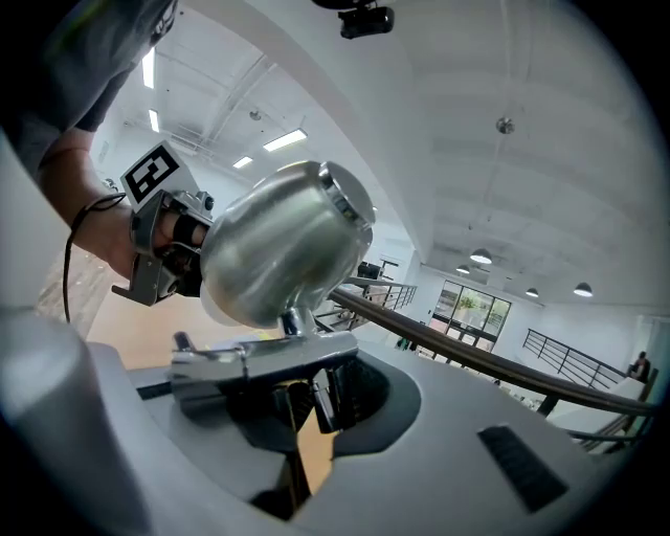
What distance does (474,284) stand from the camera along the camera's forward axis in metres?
5.553

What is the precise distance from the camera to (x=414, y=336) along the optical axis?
56.8cm

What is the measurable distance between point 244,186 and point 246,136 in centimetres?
219.4

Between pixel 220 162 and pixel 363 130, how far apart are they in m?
5.741

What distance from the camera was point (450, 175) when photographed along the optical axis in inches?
103.24

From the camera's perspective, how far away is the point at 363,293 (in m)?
2.082

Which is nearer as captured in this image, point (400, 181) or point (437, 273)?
point (400, 181)

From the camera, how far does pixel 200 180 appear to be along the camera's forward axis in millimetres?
3872

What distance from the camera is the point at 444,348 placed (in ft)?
1.627

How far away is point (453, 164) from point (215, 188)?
6.751m

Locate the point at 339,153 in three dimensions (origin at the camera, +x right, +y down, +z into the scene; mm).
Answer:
(123, -2767, 3483)

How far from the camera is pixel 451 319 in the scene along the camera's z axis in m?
5.964

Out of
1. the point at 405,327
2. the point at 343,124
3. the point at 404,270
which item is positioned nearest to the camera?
the point at 405,327

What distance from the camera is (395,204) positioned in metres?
2.173

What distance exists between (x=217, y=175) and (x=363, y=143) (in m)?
5.658

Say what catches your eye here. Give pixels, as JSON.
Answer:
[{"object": "shade", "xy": [282, 246]}]

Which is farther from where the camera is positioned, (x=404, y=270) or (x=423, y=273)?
(x=423, y=273)

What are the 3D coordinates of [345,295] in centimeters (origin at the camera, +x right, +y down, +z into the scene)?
(5.4, 15.6, 75.8)
